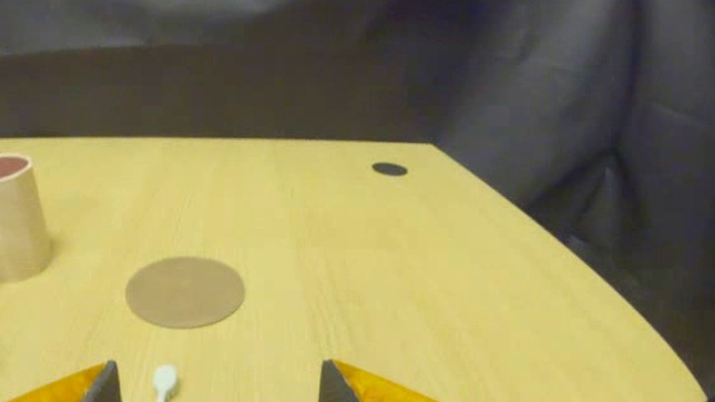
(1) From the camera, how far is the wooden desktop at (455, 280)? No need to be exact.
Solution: 34 cm
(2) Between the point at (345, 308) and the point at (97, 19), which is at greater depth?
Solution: the point at (97, 19)
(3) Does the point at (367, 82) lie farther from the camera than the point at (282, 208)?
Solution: yes
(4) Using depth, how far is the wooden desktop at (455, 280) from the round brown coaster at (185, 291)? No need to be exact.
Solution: 22 cm
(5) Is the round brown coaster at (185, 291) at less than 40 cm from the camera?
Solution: yes
